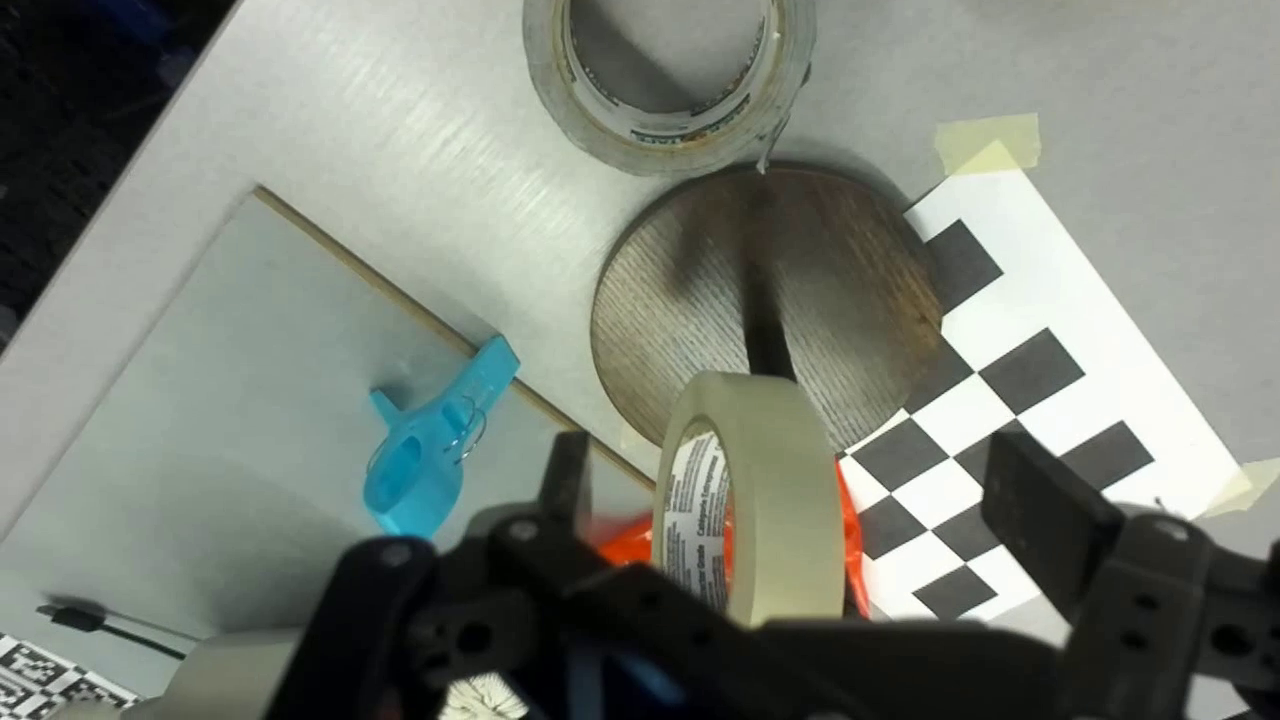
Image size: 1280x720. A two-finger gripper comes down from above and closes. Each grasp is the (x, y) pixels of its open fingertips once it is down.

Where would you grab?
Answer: [[351, 494], [473, 465]]

